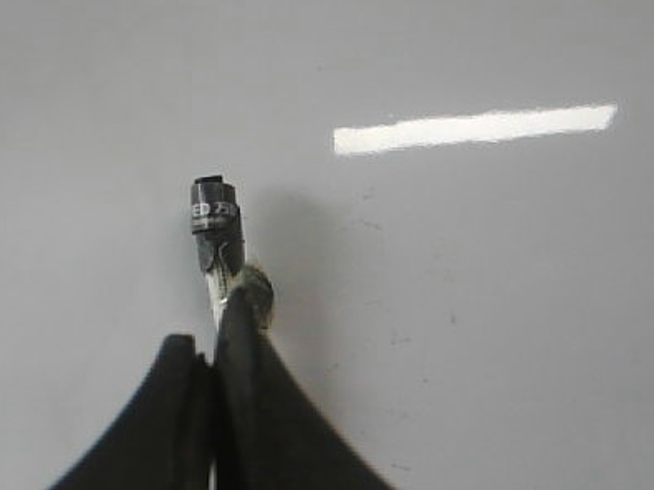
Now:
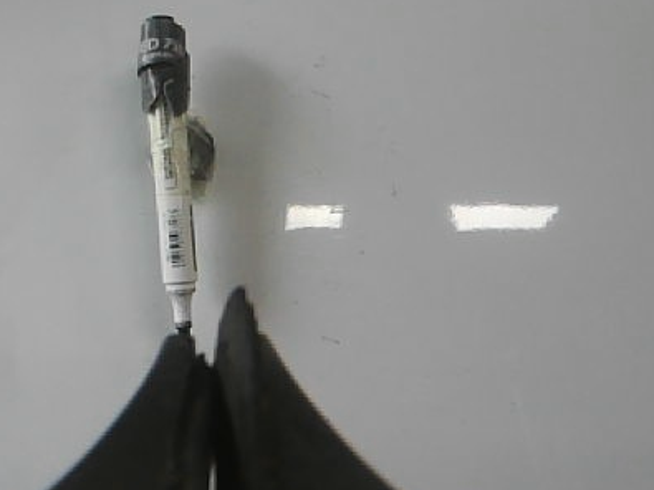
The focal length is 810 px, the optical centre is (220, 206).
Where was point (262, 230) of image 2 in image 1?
[326, 365]
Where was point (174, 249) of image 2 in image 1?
hidden
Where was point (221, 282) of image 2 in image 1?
hidden
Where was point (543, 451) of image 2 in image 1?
out of view
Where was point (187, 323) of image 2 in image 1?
hidden
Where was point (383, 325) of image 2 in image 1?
[452, 449]
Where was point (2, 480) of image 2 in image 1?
out of view
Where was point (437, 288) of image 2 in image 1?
[504, 411]
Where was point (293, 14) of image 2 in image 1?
[338, 146]
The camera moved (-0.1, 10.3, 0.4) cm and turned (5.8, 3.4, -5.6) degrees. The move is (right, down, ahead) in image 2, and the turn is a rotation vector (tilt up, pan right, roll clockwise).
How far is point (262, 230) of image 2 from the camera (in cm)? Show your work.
In image 1: (326, 365)
Lens distortion: small
Without the rotation = (326, 365) rotated by (-5.8, -3.4, 5.6) degrees = (259, 458)
Parallax in y = 458 - 230 = 228 px
Pixels from centre = 458 - 206 = 252 px
Depth = (focal length * move down - pixels from centre * move ahead) / parallax = (810 * 10.3 - 252 * 0.4) / 228 = (8343 - 100.8) / 228 = 8242.2 / 228 = 36.2 cm
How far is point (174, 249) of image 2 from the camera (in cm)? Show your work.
In image 1: hidden, so can't triangulate
Depth ~ 29.9 cm
